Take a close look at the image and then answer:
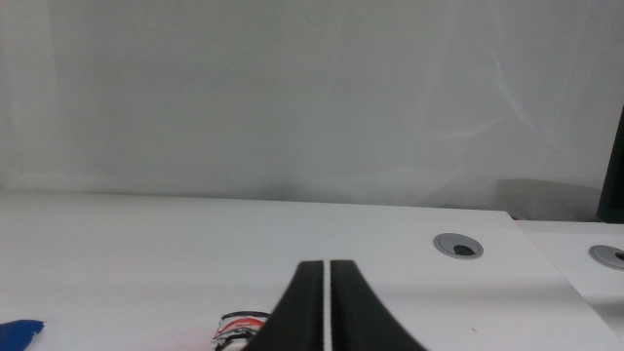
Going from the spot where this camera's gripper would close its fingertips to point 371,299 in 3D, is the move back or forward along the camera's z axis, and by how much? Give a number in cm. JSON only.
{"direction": "back", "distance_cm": 2.6}

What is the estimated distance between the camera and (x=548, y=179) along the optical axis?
26.33 inches

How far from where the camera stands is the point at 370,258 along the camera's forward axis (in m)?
0.493

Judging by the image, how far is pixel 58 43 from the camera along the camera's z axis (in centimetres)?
51.8

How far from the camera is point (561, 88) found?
24.09 inches

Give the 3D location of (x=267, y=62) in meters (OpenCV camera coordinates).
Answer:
(-0.047, -0.143, 0.549)

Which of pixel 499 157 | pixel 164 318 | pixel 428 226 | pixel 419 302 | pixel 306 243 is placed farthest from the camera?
pixel 499 157

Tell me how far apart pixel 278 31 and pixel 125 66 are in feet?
0.624

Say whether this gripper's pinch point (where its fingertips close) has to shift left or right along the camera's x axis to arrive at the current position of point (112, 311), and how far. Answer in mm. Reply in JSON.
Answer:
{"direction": "left", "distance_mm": 175}

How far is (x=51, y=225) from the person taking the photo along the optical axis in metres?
0.506

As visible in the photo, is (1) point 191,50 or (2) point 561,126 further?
(2) point 561,126

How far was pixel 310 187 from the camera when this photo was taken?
24.76 inches

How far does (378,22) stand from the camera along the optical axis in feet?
1.781

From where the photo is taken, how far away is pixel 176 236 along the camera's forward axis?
508 mm

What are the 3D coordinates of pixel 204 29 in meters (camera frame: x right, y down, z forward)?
(-0.120, -0.176, 0.526)

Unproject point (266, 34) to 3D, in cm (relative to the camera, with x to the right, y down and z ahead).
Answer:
(-4.7, -17.3, 53.5)

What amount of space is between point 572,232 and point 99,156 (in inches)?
25.96

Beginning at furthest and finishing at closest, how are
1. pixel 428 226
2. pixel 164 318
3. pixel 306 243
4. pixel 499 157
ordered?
pixel 499 157
pixel 428 226
pixel 306 243
pixel 164 318

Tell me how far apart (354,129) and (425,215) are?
0.510 ft

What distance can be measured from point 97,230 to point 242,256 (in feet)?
0.564

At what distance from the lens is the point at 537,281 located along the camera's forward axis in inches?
18.91

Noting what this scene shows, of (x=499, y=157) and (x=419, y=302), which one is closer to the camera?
(x=419, y=302)

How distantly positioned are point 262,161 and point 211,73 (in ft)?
0.440

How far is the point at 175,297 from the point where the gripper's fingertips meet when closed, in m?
0.326

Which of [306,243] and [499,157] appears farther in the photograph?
[499,157]

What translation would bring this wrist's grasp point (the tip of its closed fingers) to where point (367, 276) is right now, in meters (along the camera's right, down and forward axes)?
(0.057, 0.071, 0.342)

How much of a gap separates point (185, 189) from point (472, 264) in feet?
1.248
